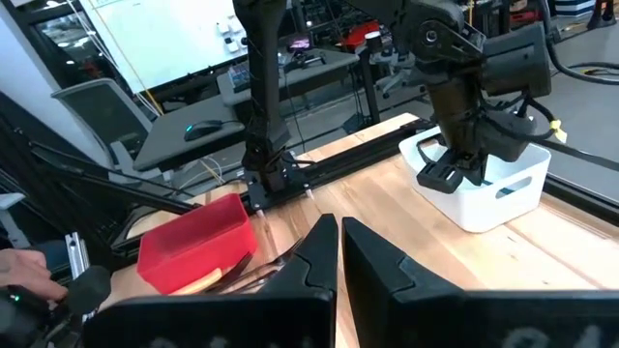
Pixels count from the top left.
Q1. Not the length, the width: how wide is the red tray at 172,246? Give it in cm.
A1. 18.4cm

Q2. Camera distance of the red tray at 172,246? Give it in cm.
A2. 58.0cm

